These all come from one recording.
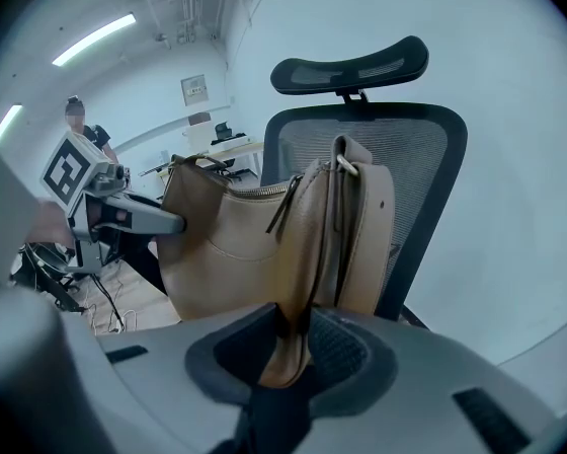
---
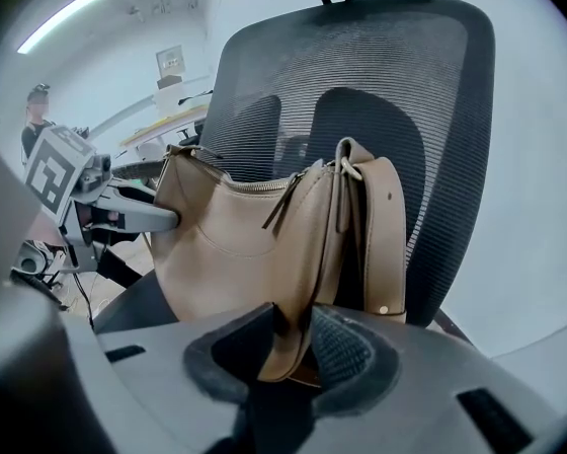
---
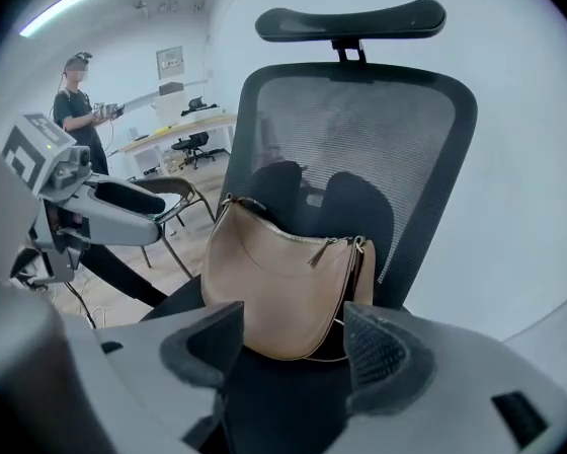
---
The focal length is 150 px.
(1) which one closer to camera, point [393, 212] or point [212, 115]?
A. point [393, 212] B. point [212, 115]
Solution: A
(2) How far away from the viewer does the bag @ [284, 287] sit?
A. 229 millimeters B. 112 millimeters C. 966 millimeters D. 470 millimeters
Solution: A
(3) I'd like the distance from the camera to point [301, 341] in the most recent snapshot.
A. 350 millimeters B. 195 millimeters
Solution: B
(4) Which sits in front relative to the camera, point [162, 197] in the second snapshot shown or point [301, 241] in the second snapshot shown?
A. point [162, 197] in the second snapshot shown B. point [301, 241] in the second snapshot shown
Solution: B
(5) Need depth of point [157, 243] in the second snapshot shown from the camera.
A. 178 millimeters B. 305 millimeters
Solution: A
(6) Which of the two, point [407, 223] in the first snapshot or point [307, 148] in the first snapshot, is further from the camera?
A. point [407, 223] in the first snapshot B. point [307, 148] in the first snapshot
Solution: B
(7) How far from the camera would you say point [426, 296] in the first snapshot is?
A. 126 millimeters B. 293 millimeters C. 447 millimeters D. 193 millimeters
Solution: C
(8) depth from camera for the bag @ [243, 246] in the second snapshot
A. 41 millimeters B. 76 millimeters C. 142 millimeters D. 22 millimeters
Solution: C
